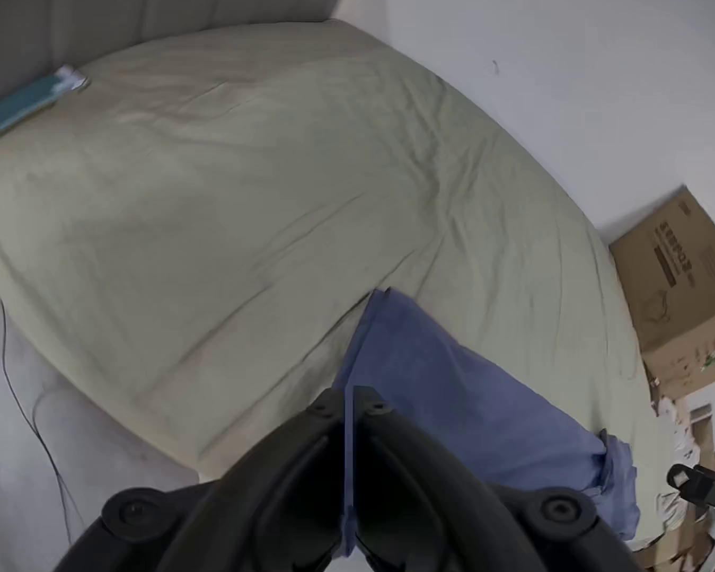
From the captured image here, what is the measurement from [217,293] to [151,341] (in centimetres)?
5.7

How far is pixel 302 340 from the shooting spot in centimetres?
21.0

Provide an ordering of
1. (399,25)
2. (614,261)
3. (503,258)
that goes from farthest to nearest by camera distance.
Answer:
(614,261) > (399,25) > (503,258)

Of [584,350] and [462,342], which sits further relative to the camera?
[584,350]

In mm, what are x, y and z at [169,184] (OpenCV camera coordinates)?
(-157, -83, 210)

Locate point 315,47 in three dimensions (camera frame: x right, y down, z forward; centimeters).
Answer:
(-8.7, -51.2, 50.9)

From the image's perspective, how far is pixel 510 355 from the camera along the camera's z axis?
1.059 feet

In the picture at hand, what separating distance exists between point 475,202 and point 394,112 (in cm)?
22.3

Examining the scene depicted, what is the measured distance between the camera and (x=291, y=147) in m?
0.305

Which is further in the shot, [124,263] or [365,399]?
[124,263]

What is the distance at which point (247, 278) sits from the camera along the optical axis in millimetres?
211

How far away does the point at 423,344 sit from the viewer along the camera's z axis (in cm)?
26.3

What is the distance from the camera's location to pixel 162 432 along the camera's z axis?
0.453 ft

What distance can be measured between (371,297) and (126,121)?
300 mm

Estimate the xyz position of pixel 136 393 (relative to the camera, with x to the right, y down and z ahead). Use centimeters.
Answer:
(-12.9, 6.6, 13.9)

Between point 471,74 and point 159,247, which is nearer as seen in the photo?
point 159,247

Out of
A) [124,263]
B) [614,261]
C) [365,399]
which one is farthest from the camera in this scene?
[614,261]

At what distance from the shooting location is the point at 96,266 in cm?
15.4

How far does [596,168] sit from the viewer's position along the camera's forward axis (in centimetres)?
88.9

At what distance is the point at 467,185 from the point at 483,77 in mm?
710

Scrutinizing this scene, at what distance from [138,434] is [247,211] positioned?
0.188 metres

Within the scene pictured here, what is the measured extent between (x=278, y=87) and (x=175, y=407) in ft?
1.348

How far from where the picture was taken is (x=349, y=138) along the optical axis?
0.368m
